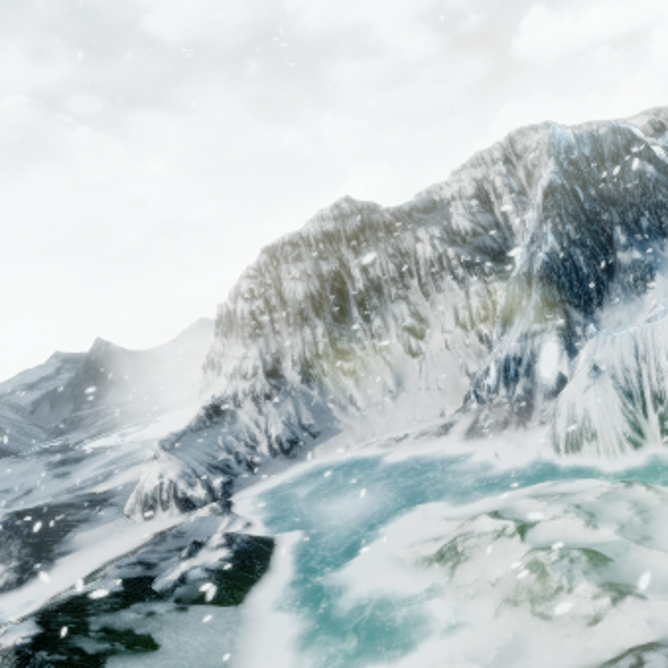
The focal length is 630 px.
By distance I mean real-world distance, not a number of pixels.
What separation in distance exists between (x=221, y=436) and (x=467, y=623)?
29.5 feet

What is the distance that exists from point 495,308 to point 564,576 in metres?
10.1

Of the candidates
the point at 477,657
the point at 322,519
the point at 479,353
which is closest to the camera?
the point at 477,657

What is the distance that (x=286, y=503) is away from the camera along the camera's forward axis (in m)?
11.0

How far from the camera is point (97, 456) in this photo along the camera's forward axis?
21.5 m

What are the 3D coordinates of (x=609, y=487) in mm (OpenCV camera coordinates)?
(3137, 1747, 6637)

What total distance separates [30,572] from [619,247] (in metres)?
12.3

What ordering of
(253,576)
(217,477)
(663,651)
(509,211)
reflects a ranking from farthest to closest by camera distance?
(509,211)
(217,477)
(253,576)
(663,651)

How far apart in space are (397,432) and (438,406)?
107 centimetres

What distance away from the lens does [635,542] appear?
17.9ft

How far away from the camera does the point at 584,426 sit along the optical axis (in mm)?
8295

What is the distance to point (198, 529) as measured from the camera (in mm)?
10341

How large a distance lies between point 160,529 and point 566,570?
319 inches

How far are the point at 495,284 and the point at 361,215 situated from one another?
4.25 meters

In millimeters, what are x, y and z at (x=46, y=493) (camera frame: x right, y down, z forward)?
(-7568, 4398, 18122)

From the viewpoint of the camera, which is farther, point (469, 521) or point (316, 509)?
point (316, 509)

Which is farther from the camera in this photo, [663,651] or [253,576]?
[253,576]

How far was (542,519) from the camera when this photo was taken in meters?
6.35

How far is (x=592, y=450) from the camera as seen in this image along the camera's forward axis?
26.4ft

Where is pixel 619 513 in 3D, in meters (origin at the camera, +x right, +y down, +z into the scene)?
(2.98, 1.87, 6.06)

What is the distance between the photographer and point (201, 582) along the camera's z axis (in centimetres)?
746

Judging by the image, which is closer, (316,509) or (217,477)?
(316,509)

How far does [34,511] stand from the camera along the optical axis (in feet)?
43.4
